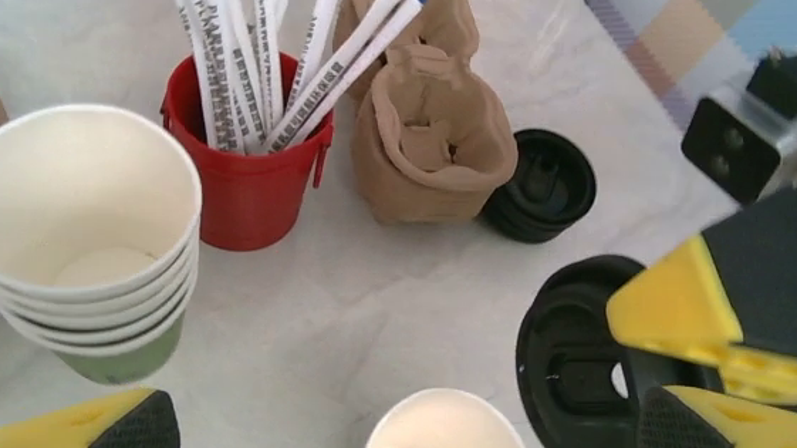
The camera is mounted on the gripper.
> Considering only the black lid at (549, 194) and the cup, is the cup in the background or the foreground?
the foreground
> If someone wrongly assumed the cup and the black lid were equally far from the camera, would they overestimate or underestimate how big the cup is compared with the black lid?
overestimate
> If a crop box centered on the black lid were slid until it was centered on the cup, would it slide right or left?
left
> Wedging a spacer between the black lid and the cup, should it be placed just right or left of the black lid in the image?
left
